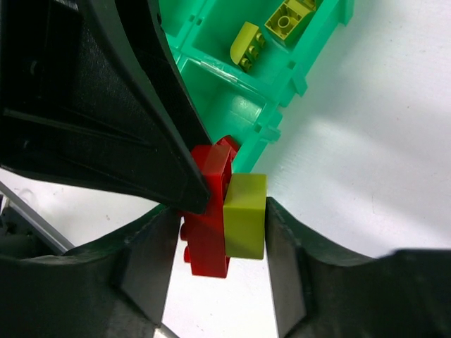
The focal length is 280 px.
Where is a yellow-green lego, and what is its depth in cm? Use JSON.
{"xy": [244, 203], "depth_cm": 12.8}
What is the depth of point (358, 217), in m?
0.299
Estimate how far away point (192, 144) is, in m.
0.146
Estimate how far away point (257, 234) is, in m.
0.132
